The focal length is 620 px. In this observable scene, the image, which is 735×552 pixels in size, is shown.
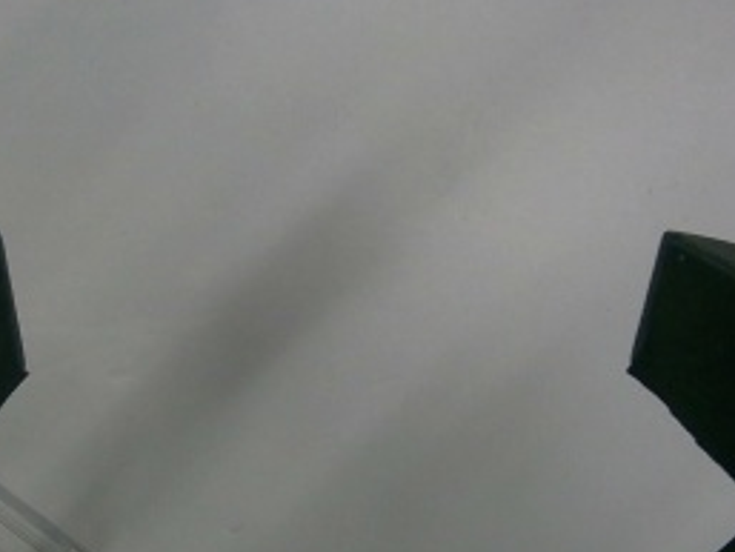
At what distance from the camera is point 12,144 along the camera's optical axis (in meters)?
0.150

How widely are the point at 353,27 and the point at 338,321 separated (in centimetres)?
7.7

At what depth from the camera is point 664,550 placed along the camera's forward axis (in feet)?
0.653

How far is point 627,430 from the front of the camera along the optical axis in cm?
19.1

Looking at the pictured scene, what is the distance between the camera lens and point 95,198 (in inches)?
6.11

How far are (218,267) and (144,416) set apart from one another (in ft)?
0.153

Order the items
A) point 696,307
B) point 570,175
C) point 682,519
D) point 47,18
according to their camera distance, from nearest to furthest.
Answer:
point 696,307 → point 47,18 → point 570,175 → point 682,519

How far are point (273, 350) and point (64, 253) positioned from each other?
61 mm

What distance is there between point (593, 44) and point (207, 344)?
130mm

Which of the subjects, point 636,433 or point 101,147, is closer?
point 101,147

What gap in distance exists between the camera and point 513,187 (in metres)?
0.174

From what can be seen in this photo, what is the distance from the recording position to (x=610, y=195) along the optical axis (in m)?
0.179

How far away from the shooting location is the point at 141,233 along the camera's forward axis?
159 mm

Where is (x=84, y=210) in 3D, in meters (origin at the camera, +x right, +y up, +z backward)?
(-0.074, 0.017, -0.155)

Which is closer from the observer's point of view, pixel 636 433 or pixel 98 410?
pixel 98 410

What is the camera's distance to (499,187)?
0.568 ft

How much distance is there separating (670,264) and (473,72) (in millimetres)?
92

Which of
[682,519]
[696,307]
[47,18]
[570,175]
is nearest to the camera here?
[696,307]

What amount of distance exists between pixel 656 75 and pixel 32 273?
0.174 metres

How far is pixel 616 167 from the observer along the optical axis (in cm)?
17.8

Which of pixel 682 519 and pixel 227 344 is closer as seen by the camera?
pixel 227 344

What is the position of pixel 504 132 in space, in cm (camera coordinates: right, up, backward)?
(3.6, 3.8, -17.1)

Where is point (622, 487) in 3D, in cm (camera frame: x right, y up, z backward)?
(7.5, -6.4, -19.3)
